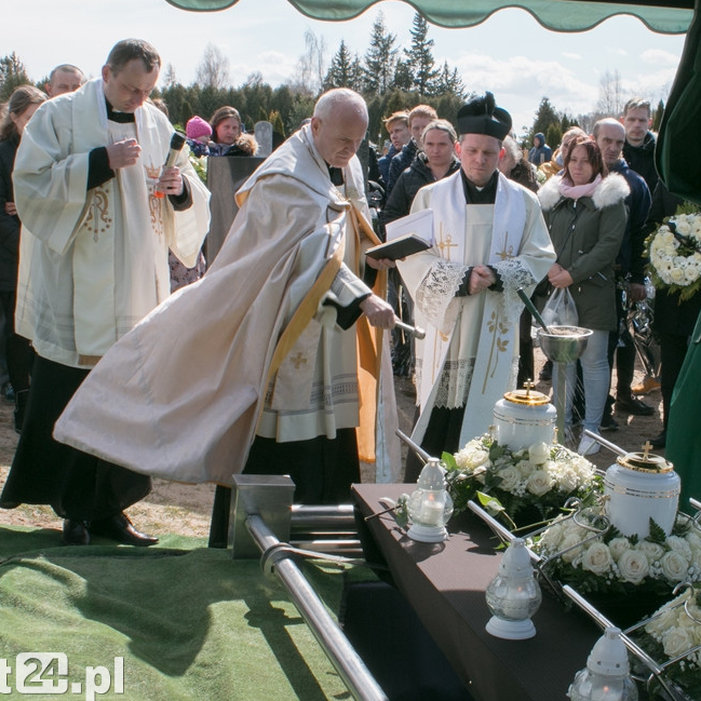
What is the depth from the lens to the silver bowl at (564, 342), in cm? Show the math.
Opposite edges: (537, 334), (592, 334)
Physical size parallel to the image plane: about 20.5 cm
Apparent size = 592 - 537 = 55 px
Focal length: about 1030 px
Depth = focal length * physical size / apparent size = 1030 * 20.5 / 55 = 383.9 cm
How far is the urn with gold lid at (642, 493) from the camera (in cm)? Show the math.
Opposite edges: (644, 449), (644, 538)
Physical size parallel to the image plane: about 22.2 cm
Apparent size = 538 - 449 = 89 px
Depth = focal length * physical size / apparent size = 1030 * 22.2 / 89 = 256.9 cm
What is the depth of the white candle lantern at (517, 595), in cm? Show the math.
Opposite edges: (514, 538), (514, 640)
Physical size parallel to the image plane: about 23.8 cm
Apparent size = 640 - 538 = 102 px
Depth = focal length * physical size / apparent size = 1030 * 23.8 / 102 = 240.3 cm
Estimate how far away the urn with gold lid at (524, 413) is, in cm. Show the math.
Opposite edges: (526, 383), (526, 448)
Physical size parallel to the image plane: about 21.2 cm
Apparent size = 448 - 383 = 65 px
Depth = focal length * physical size / apparent size = 1030 * 21.2 / 65 = 335.9 cm
